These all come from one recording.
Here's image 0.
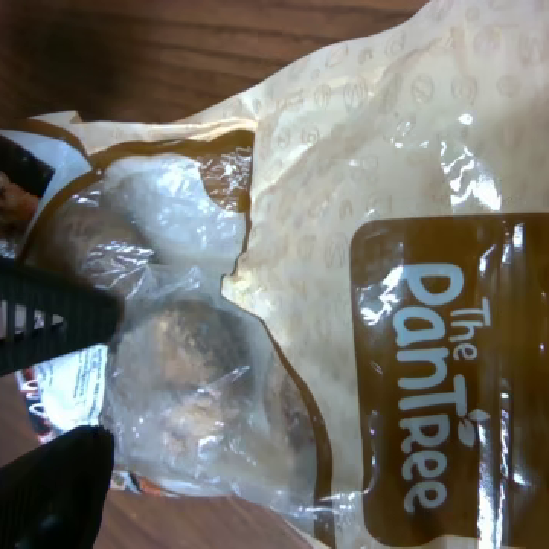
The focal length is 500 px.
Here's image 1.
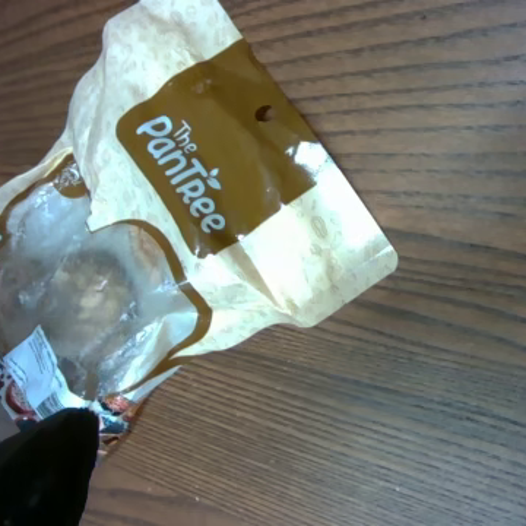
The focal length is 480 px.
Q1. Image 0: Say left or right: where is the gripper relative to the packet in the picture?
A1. left

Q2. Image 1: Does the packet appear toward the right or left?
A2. left

